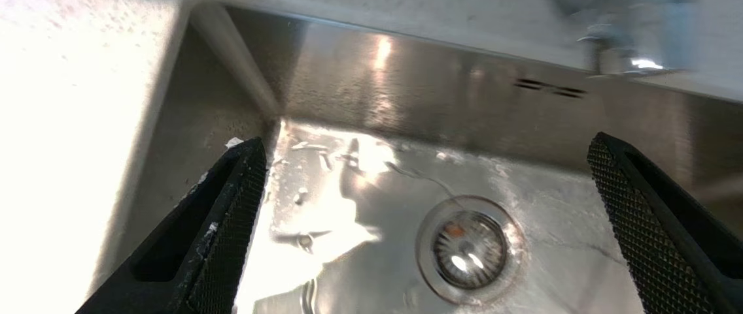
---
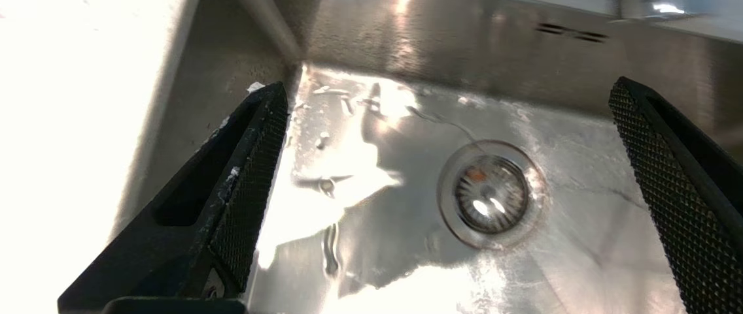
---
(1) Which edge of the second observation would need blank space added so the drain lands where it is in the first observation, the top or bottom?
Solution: top
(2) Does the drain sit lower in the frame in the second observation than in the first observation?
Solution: no
